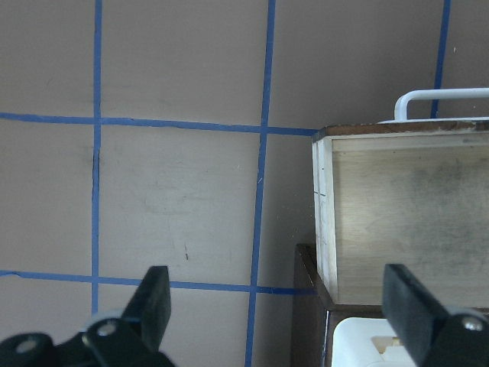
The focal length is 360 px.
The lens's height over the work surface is 51.4 cm.
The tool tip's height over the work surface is 36.0 cm.
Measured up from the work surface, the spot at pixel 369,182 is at 11.9 cm.
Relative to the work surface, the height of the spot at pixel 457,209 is 12.2 cm.
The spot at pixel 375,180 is 11.9 cm above the work surface.
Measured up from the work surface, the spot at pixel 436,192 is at 12.0 cm.
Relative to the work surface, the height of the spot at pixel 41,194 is 0.0 cm.
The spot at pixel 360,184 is 11.9 cm above the work surface.
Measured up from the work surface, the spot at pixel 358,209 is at 12.3 cm.
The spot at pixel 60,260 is 0.0 cm above the work surface.
